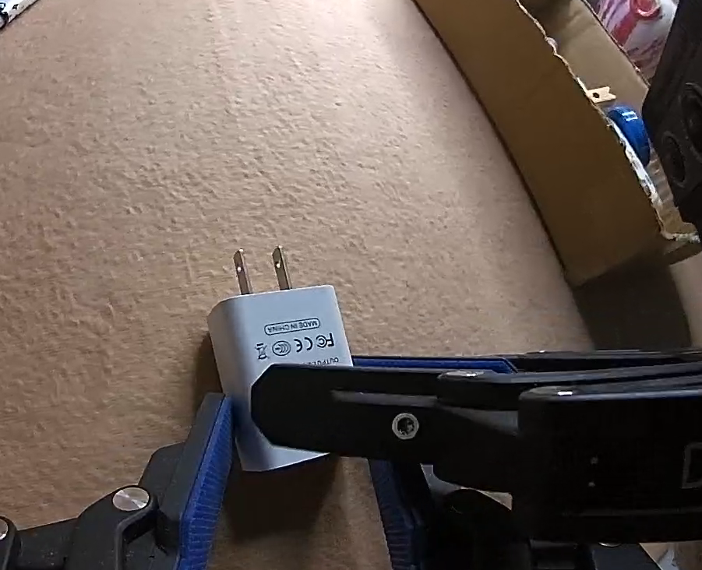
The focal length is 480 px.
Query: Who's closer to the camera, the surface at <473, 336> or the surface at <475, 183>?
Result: the surface at <473, 336>
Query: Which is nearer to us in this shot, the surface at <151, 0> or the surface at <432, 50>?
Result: the surface at <151, 0>
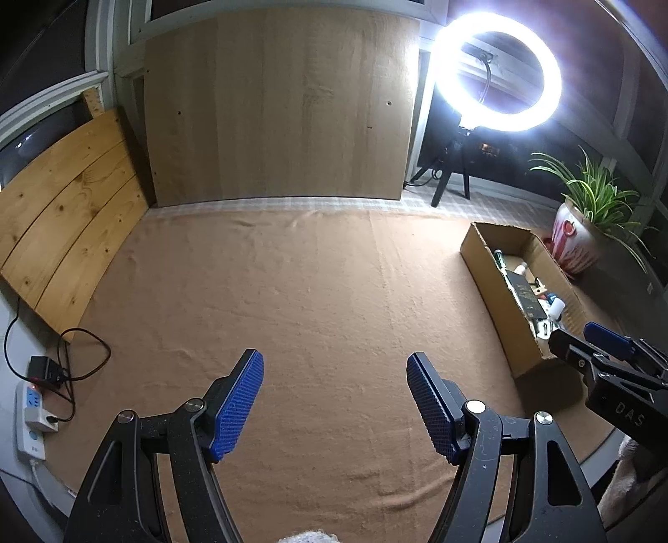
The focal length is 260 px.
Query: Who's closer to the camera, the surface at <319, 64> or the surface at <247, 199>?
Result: the surface at <319, 64>
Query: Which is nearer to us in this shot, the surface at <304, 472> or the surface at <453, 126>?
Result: the surface at <304, 472>
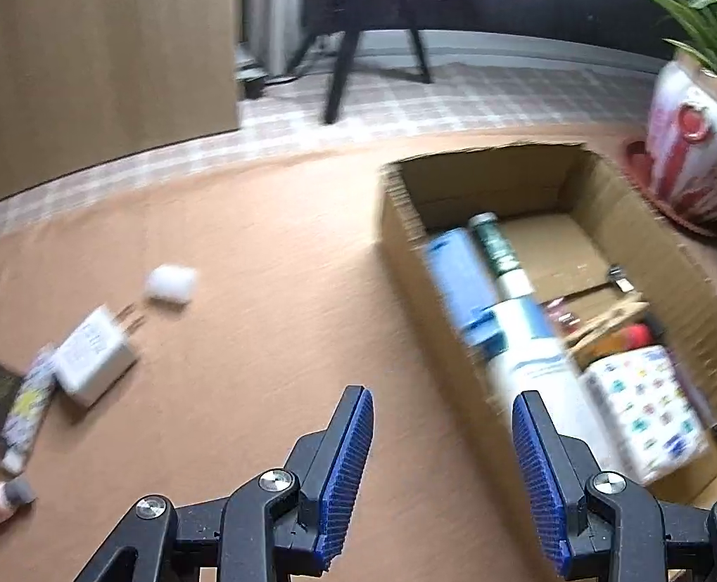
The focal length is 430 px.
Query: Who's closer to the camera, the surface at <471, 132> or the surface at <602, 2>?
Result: the surface at <471, 132>
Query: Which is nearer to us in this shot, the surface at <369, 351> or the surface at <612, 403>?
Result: the surface at <612, 403>
